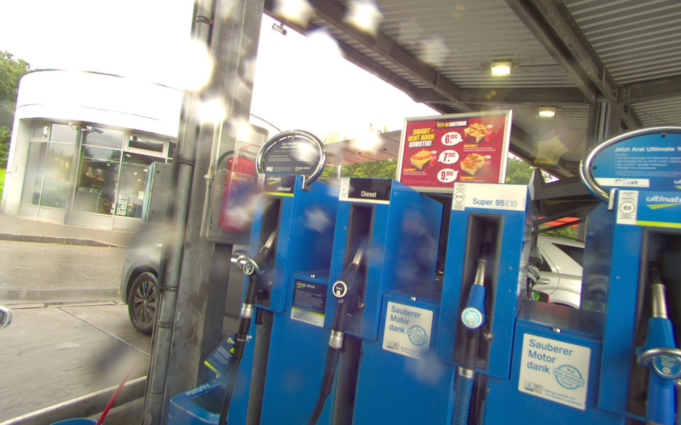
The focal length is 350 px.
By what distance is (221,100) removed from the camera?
6.61 feet

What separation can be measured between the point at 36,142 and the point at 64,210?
3238 mm

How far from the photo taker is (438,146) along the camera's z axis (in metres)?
1.29

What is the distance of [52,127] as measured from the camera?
43.8ft

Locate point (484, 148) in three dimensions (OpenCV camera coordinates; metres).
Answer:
(0.52, -0.26, 1.28)

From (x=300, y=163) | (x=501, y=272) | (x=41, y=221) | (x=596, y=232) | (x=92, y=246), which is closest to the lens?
(x=596, y=232)

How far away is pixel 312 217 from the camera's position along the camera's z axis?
137cm

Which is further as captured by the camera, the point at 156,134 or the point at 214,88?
the point at 156,134

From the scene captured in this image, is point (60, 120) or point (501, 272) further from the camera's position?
point (60, 120)

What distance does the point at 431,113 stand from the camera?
140 centimetres

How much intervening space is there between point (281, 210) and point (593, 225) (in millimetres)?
1095

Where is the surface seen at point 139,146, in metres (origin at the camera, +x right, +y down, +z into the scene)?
(-9.32, -3.37, 16.11)

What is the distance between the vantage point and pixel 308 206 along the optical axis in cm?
142

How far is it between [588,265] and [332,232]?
101 cm

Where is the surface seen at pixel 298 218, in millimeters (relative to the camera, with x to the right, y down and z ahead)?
(-168, -12, 1360)

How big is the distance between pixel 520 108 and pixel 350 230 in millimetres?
859

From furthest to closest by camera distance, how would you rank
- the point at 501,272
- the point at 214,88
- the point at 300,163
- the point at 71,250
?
the point at 71,250
the point at 501,272
the point at 214,88
the point at 300,163

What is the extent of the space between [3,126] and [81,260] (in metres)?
36.7

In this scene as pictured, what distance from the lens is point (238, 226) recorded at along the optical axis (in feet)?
5.87

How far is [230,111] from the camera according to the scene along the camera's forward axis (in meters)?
1.96

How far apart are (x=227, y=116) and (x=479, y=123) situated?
4.56 feet

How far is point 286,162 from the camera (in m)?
1.48
